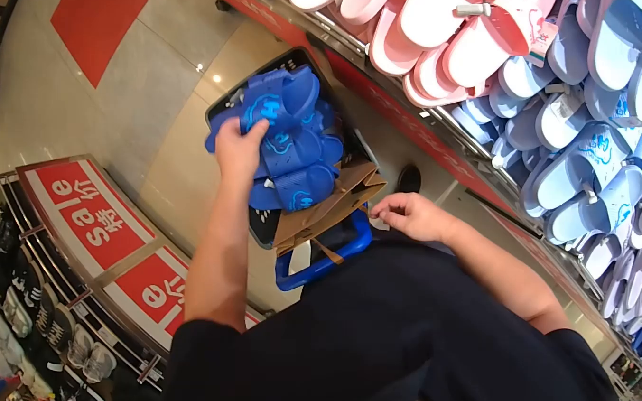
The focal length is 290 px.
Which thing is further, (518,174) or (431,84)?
(518,174)

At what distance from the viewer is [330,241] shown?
2.098 ft

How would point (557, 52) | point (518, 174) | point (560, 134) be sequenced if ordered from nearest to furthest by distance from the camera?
point (557, 52)
point (560, 134)
point (518, 174)

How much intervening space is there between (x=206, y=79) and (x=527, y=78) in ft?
4.632

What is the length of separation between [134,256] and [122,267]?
0.121 m

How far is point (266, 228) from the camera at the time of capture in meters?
0.854

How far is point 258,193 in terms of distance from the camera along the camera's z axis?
0.776 metres

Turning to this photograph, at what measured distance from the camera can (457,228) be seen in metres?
0.416

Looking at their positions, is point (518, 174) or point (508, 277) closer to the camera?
point (508, 277)

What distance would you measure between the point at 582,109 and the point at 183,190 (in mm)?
1723

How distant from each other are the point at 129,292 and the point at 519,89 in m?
1.386

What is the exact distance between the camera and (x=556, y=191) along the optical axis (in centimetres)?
39.0

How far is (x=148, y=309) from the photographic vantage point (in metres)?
0.973

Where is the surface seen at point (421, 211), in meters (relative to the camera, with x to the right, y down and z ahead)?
(0.158, 0.018, 0.445)

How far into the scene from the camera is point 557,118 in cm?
34.8

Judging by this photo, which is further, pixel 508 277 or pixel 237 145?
pixel 237 145

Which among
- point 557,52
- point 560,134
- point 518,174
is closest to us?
point 557,52

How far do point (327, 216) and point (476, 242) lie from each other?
341 mm

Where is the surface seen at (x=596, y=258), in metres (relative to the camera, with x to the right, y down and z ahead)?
(0.734, 0.181, 0.515)

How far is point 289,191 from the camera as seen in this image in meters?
0.709

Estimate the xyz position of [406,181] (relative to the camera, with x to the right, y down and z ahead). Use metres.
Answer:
(0.396, -0.087, 1.320)

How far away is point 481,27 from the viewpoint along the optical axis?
0.321 meters

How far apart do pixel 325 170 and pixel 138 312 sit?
2.934 feet
